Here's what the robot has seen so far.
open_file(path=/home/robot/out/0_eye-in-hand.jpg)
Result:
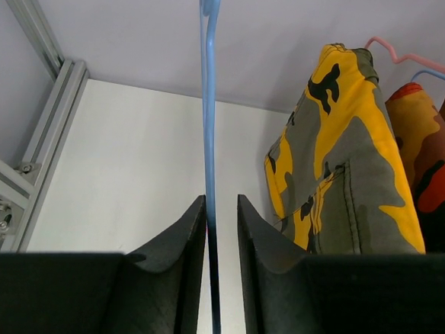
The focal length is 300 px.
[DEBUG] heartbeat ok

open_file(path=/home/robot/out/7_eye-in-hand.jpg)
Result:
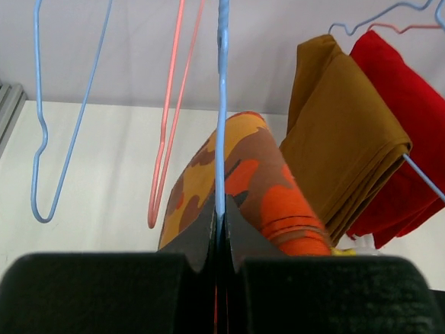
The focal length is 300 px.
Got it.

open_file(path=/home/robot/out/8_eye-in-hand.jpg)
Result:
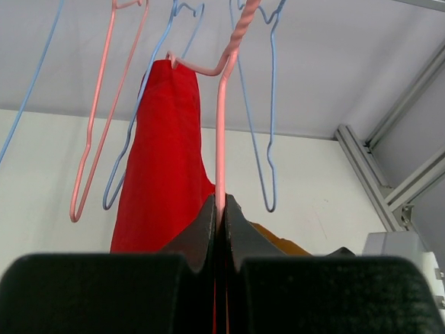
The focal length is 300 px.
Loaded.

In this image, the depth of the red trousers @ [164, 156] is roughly 256 mm.
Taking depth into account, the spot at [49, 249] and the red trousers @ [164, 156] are 419 mm apart.
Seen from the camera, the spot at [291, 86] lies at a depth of 787 mm.
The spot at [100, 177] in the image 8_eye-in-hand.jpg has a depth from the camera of 659 mm.
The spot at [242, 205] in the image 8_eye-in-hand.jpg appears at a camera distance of 690 mm.
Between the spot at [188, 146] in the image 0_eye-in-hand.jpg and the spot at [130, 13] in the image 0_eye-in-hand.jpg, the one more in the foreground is the spot at [130, 13] in the image 0_eye-in-hand.jpg.
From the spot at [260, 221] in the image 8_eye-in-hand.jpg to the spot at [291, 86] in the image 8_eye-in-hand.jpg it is 368 mm.
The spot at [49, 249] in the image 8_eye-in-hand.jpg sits 539 mm from the camera.
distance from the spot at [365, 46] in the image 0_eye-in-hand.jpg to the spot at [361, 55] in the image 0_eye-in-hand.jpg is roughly 134 mm
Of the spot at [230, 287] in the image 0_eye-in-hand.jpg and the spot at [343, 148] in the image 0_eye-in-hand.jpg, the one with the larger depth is the spot at [230, 287] in the image 0_eye-in-hand.jpg.
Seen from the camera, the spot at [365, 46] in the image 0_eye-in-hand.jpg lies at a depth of 432 mm.
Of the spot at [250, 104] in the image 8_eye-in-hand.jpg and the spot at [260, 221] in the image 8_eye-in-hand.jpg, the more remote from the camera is the spot at [250, 104] in the image 8_eye-in-hand.jpg.
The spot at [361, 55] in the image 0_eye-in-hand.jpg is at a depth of 323 mm.
